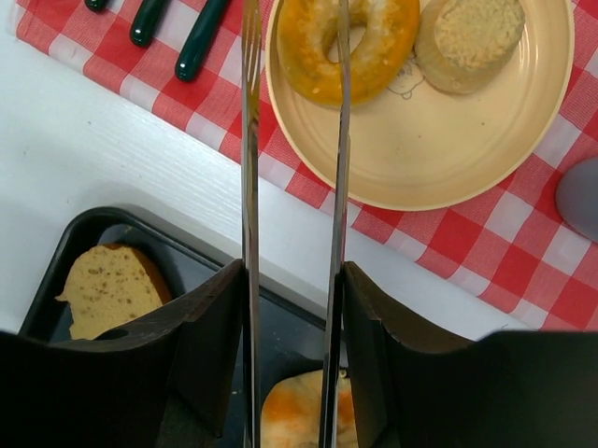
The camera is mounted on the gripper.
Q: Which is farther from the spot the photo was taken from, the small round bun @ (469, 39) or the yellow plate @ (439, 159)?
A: the yellow plate
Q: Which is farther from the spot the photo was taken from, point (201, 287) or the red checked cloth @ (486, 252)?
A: the red checked cloth @ (486, 252)
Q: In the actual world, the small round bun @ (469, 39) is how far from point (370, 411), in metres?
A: 0.223 m
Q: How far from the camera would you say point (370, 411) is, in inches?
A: 3.2 in
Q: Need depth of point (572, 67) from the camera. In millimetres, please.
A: 256 mm
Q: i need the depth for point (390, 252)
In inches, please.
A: 11.5 in
